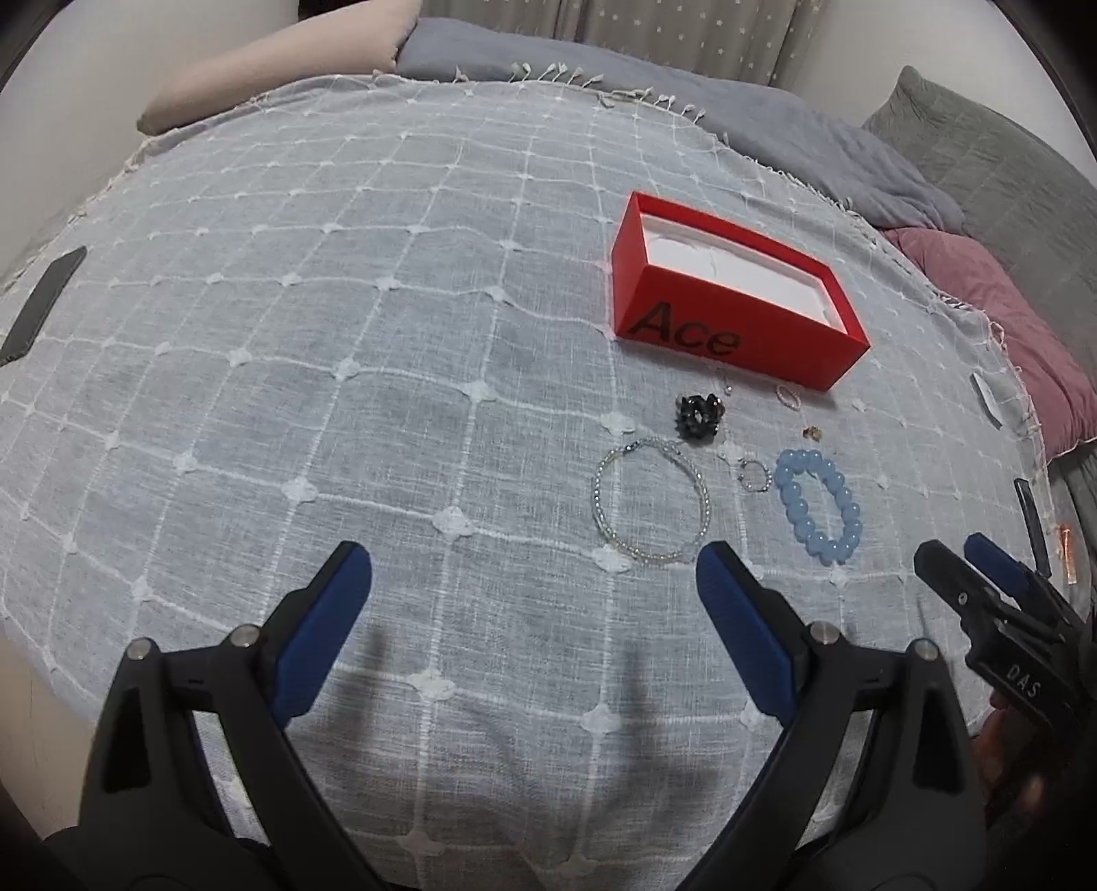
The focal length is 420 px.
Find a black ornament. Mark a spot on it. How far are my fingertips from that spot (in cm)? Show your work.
Where the fingertips would meet: pixel (529, 541), depth ≈ 13.1 cm
Black ornament: pixel (698, 413), depth ≈ 21.6 cm
Ahead = object depth - fingertip depth = 21.6 - 13.1 = 8.5 cm
Right of the fingertips ≈ 9.1 cm
Down from the fingertips ≈ -4.5 cm
Distance = sqrt(ahead^2 + right^2 + down^2) = sqrt(8.5^2 + 9.1^2 + (-4.5)^2) = 13.2 cm
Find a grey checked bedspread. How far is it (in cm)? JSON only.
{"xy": [342, 341], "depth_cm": 21.3}
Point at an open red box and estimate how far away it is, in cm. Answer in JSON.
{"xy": [728, 328], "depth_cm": 23.1}
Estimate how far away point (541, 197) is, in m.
0.33
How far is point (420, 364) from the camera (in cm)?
21.2
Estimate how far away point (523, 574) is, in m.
0.16
